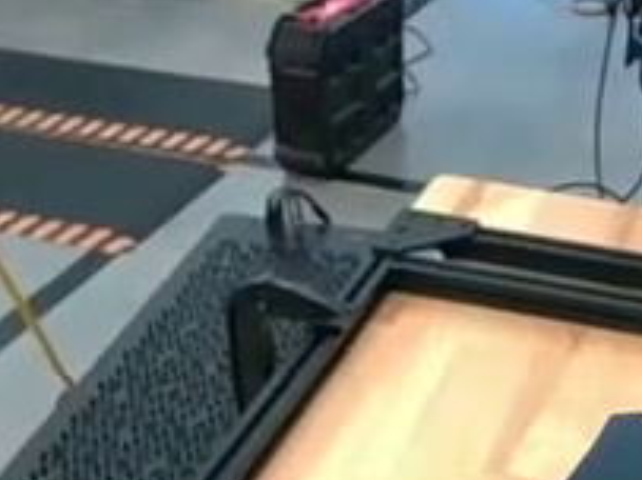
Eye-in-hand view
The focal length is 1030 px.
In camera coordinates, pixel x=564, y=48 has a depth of 3.56 metres.
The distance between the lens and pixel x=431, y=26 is 3.78 metres.
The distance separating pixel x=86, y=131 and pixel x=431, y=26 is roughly 1.30 metres.
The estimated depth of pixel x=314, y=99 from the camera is 2.74 metres.
